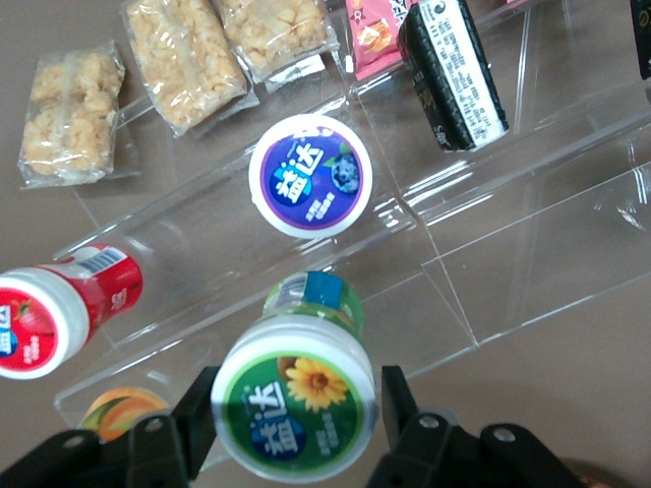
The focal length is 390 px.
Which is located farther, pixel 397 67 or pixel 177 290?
pixel 177 290

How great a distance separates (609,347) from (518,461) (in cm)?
35.2

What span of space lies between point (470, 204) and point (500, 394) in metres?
0.190

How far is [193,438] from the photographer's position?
114 millimetres

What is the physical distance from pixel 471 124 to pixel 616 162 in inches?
8.29

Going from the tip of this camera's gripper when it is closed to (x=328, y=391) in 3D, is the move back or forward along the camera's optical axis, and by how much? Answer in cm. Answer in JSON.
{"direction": "back", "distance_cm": 3.1}

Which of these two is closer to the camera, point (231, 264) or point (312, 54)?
point (312, 54)

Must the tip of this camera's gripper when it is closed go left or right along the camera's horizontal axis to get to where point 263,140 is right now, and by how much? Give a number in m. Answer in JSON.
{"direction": "left", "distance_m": 0.019}

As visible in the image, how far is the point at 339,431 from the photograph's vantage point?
12.6 cm

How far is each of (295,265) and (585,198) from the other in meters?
0.256

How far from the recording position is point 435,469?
0.079 metres

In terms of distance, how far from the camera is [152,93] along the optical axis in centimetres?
29.8

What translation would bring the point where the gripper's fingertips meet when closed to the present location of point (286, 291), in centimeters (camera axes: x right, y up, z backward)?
(-1.0, 3.2, -2.5)

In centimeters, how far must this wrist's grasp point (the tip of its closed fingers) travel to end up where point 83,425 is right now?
12.5

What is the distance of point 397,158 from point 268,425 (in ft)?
0.832

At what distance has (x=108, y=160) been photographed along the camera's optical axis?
0.986ft

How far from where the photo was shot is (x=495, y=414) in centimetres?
37.9

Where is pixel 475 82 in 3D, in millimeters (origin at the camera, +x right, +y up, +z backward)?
(70, 78, -187)

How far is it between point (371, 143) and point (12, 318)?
265mm

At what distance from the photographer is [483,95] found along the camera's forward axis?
0.188 m

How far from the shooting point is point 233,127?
1.086 feet

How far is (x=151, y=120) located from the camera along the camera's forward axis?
1.092 ft

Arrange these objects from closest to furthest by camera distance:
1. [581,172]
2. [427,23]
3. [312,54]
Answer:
[427,23] → [312,54] → [581,172]

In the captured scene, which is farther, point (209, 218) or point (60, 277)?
point (209, 218)

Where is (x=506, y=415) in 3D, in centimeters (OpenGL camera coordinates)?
(17.1, -16.6, -37.8)

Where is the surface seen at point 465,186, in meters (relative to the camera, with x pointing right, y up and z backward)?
(0.115, 0.049, -0.332)

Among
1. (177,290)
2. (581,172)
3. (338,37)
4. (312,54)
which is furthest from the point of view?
(177,290)
